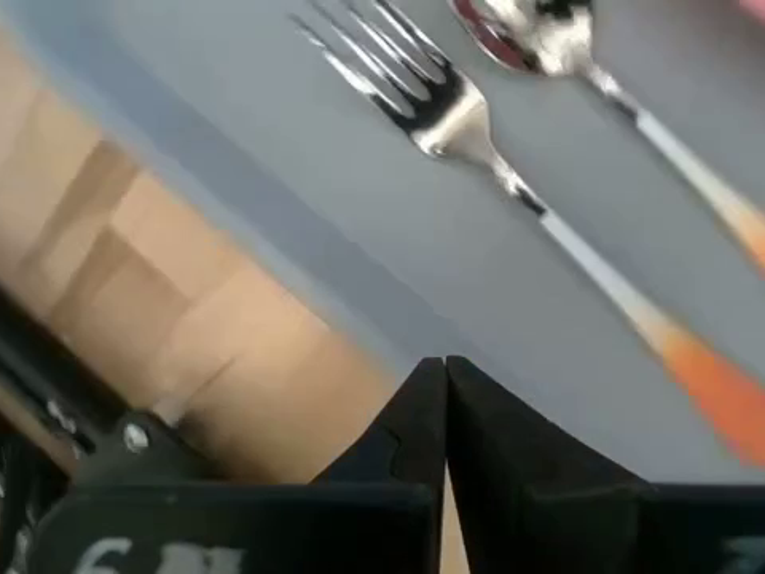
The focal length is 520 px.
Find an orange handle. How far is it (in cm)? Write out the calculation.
Location: (756, 423)
Endpoints: (708, 418), (745, 373)
Size in the image = √((745 − 708)² + (418 − 373)²) = 58 px
True size ≈ 1.9 cm
Depth = focal length × true size ÷ size in the image = 520 × 1.9 ÷ 58 = 17.0 cm
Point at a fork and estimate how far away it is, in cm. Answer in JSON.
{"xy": [437, 110], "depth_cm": 16.8}
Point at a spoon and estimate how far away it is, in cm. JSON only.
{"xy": [533, 32], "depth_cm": 15.7}
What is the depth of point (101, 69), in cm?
18.7
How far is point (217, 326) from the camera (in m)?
0.204
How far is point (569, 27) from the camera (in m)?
0.154
